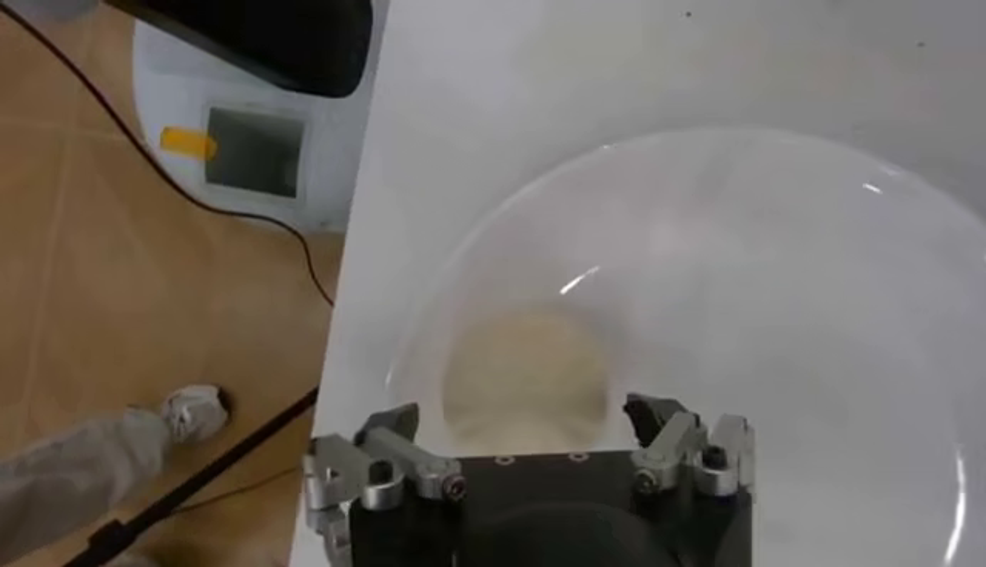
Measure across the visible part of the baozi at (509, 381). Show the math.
Actual size ≈ 8.1 cm
Endpoints: (444, 381), (607, 381)
Size in the image = 607 − 444 = 163 px
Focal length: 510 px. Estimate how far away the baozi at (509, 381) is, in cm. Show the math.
Distance = focal length × actual size ÷ size in the image = 510 × 8.1 ÷ 163 = 25.3 cm
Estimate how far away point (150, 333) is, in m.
1.10
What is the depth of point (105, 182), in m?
1.11
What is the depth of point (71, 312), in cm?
112.0
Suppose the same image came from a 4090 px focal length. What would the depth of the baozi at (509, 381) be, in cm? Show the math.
Distance = focal length × actual size ÷ size in the image = 4090 × 8.1 ÷ 163 = 203.2 cm
